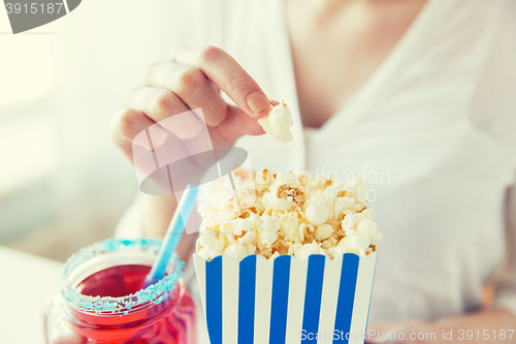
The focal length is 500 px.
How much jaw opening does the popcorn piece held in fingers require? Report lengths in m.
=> 0.020 meters
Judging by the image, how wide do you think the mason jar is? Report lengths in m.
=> 0.088 meters
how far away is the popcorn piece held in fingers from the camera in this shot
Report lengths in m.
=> 0.273 meters
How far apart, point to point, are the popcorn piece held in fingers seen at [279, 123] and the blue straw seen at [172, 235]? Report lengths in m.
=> 0.096 meters
